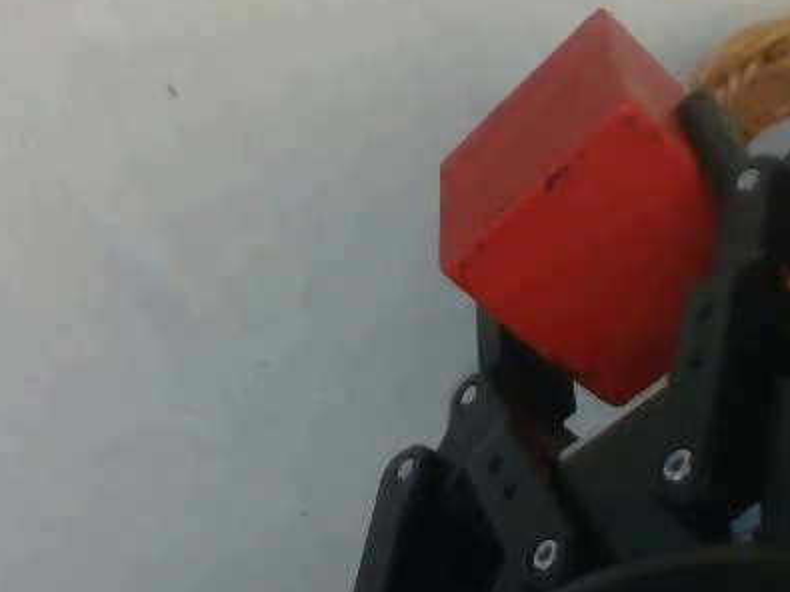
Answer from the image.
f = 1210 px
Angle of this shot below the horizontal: 62 deg
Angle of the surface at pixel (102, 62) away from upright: 90 deg
